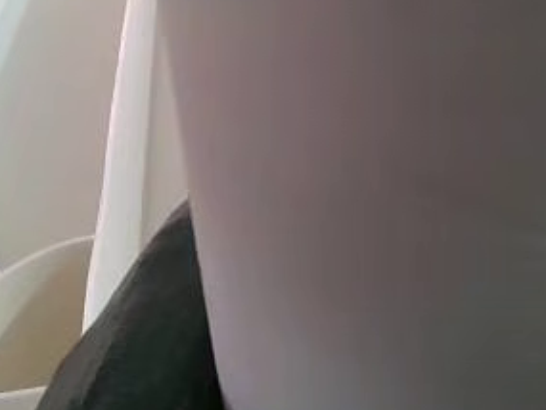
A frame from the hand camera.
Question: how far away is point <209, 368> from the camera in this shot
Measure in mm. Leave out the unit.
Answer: 63

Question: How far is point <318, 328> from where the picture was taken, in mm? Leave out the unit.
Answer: 54

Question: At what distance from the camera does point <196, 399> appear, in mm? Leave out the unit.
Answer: 61

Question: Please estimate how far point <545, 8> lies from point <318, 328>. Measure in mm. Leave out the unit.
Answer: 26

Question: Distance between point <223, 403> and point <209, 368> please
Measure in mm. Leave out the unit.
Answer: 3

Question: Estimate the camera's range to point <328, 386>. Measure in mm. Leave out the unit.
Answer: 55

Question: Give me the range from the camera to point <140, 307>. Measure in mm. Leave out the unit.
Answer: 67

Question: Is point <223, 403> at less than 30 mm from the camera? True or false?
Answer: False

